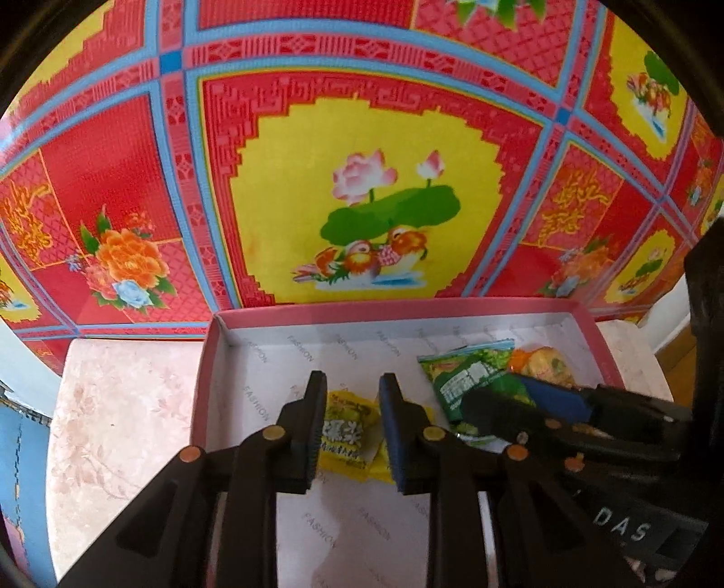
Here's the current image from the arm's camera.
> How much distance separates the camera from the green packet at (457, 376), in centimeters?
13.5 centimeters
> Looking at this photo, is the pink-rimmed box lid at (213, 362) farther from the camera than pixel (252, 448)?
Yes
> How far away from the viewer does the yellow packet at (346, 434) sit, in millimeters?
117 millimeters
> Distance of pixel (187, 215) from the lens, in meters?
0.093 meters
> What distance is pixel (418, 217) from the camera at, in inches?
4.4 inches
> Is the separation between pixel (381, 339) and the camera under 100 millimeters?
No
